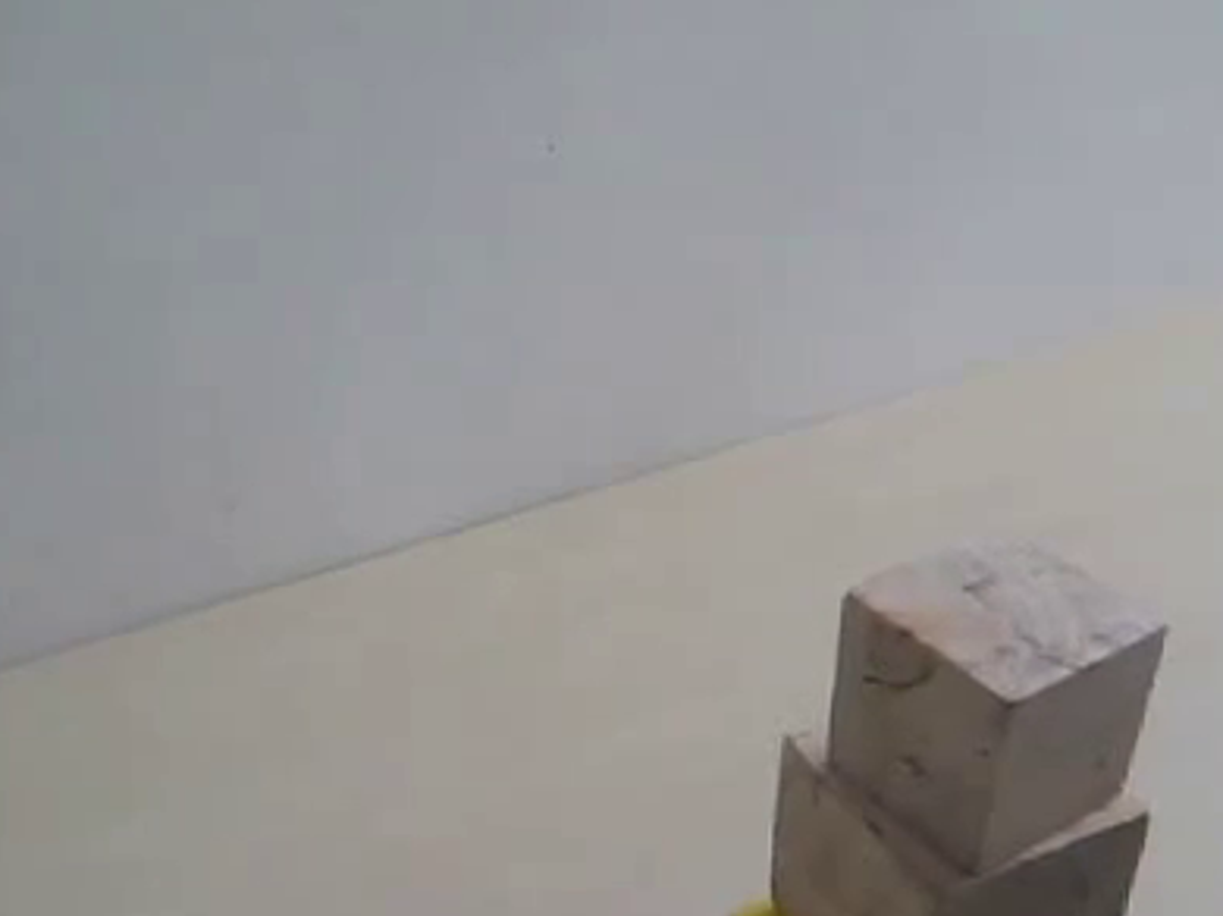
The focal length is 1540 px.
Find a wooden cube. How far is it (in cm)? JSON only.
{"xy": [992, 672], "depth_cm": 25.6}
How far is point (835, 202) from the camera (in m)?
0.741
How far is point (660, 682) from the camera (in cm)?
63.4
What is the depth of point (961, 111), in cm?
75.0
